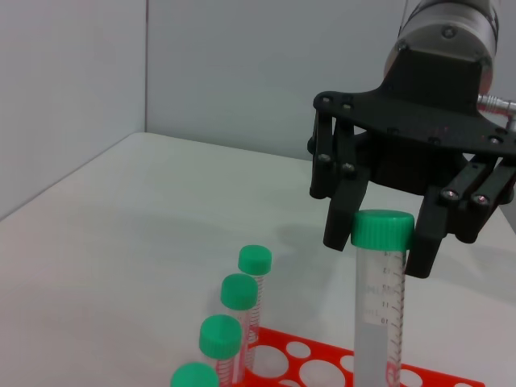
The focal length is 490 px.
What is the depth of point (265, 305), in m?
0.440
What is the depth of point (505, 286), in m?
0.514
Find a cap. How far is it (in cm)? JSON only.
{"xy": [239, 293], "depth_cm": 26.6}
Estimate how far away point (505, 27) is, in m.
0.687
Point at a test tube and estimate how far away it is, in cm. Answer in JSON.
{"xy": [221, 330], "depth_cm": 23.5}
